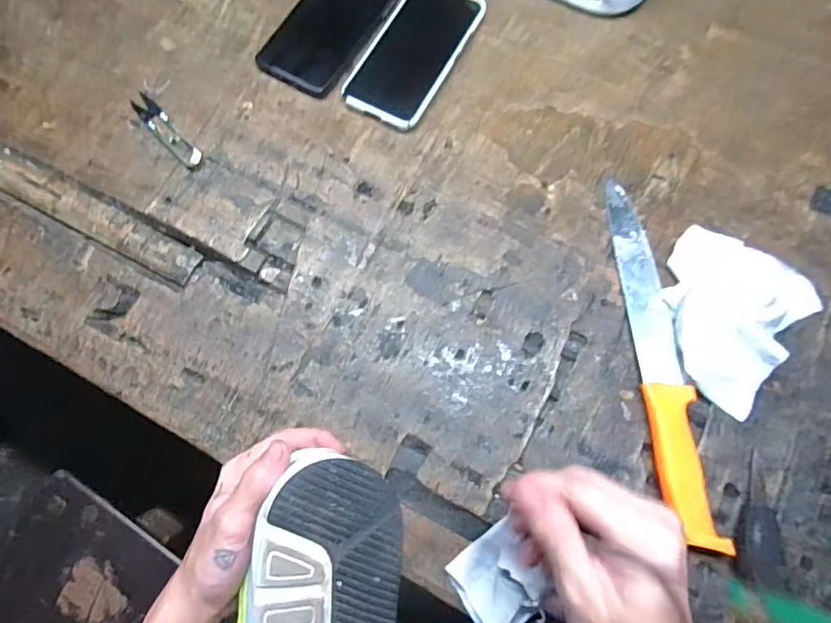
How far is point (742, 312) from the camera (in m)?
0.377
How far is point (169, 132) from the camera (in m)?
0.448
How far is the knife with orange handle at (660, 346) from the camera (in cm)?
38.3
